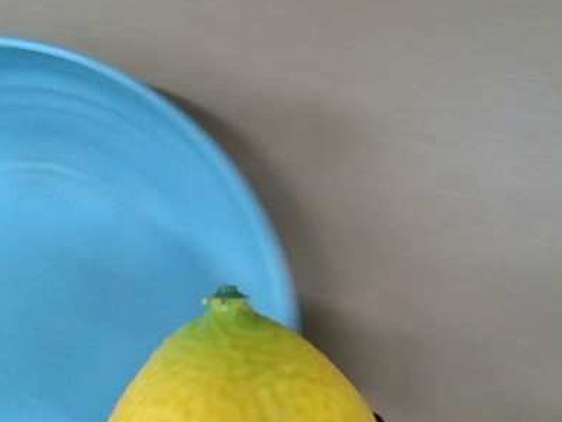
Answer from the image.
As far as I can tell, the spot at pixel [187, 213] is 194 mm from the camera.
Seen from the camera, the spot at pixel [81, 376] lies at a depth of 209 mm.
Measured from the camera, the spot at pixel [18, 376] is 212 mm away.
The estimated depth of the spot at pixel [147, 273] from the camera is 201 mm.
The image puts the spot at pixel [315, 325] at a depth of 208 mm.
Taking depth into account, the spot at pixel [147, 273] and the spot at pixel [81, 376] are 48 mm apart.
